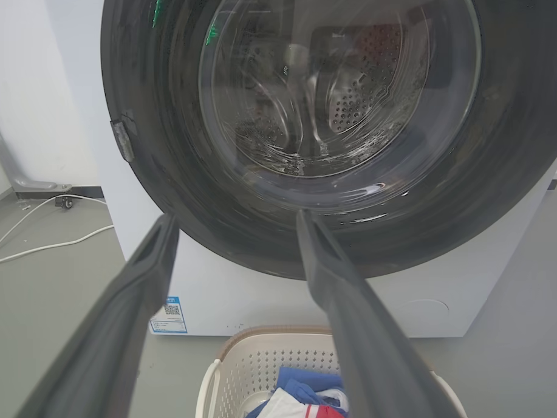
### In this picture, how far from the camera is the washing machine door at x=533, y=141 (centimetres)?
It's 32.7cm away.

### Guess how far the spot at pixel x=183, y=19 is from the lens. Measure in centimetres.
Approximately 27.7cm.

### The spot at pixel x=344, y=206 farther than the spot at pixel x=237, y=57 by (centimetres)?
by 8.4cm

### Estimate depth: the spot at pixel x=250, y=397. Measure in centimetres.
Estimated at 48.9cm.

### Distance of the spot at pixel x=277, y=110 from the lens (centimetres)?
The spot at pixel x=277, y=110 sits about 38.3cm away.

